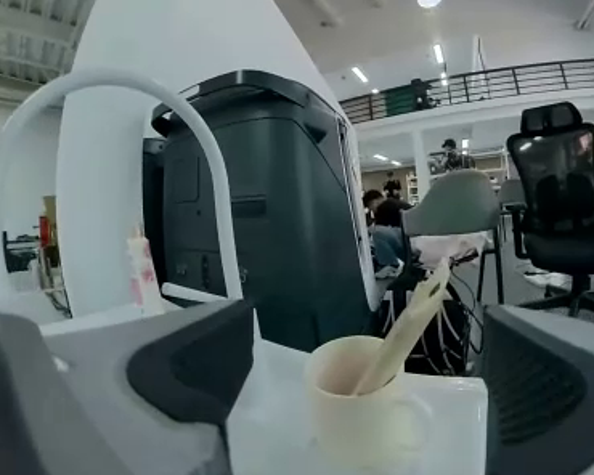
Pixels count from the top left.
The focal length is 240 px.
Please compute the straight-line distance between the toothbrush at (408, 324) and the cup at (363, 403). Report lengths in meters.
0.077 m.
Straight-line distance, the surface at (434, 389) to the surface at (557, 167) in meters?
1.339 m.
Tell me: the surface at (581, 127) or the cup at (363, 403), which is nearer the camera?
The cup at (363, 403).
I want to know how far the surface at (307, 4) is from the camera. Report lengths in meters.
4.393 m.
What's the depth of the toothbrush at (408, 324) in this frame in meters?
0.138 m.
